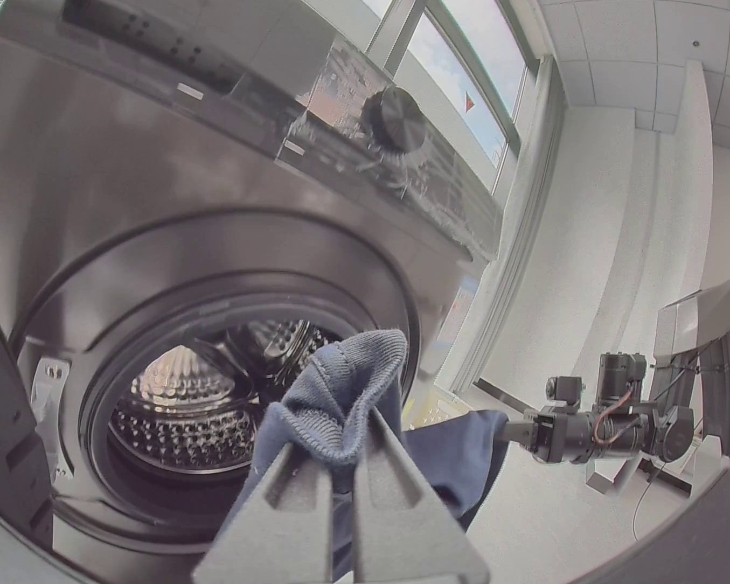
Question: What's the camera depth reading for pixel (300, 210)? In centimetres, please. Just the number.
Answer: 19.7

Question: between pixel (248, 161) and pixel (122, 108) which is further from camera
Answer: pixel (248, 161)

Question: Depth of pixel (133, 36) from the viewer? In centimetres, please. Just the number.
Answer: 8.0

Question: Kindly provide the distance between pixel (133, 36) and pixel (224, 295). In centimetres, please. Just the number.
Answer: 17.7

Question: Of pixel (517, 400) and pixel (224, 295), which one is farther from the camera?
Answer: pixel (517, 400)

